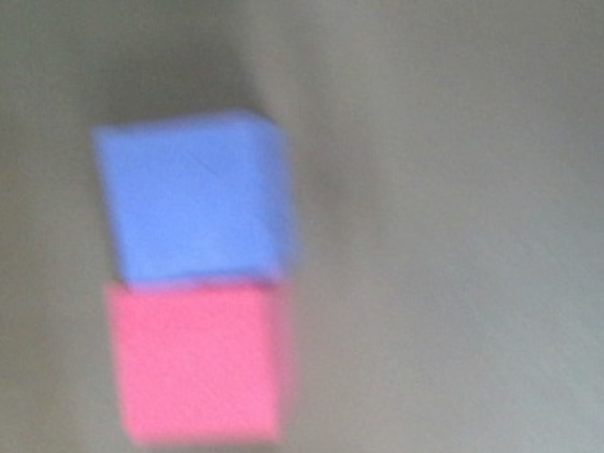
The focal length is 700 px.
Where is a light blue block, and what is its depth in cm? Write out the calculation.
Location: (195, 188)
Edges: (187, 117), (205, 281)
Size in the image = √((205 - 187)² + (281 - 117)²) = 165 px
True size ≈ 5.9 cm
Depth = focal length × true size / size in the image = 700 × 5.9 / 165 = 25.0 cm
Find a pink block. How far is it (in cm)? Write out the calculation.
Location: (204, 369)
Edges: (197, 287), (202, 440)
Size in the image = √((202 - 197)² + (440 - 287)²) = 153 px
True size ≈ 6.0 cm
Depth = focal length × true size / size in the image = 700 × 6.0 / 153 = 27.5 cm
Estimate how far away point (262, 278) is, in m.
0.264
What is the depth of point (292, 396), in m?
0.328
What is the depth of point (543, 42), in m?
0.295
